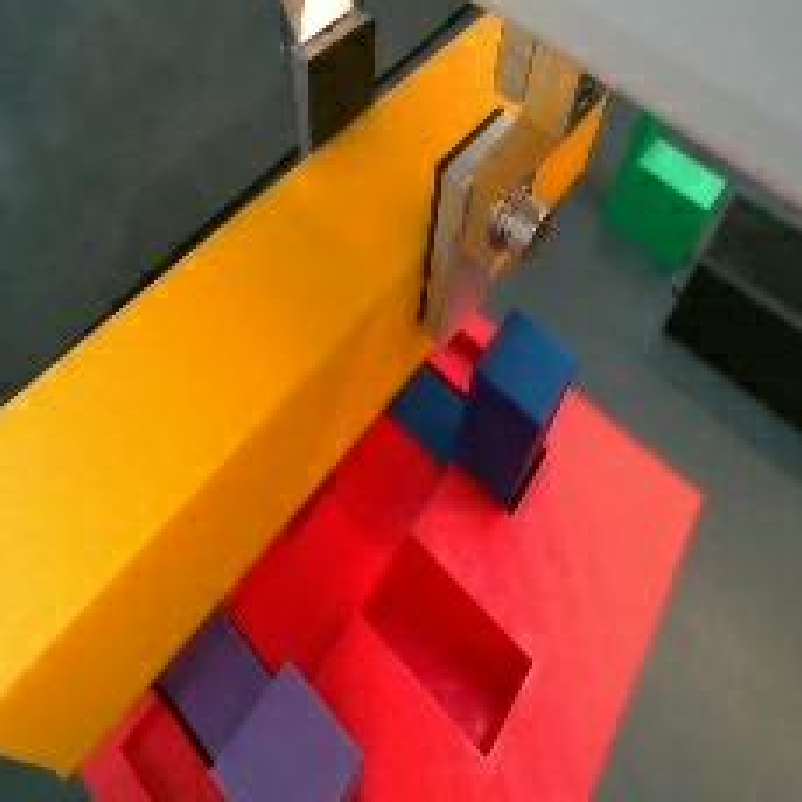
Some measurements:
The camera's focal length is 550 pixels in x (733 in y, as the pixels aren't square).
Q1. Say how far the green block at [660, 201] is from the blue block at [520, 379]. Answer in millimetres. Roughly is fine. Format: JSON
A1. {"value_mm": 236}

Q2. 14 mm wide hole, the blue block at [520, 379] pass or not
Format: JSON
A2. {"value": false}

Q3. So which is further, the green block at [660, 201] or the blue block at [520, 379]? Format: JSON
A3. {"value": "green block"}

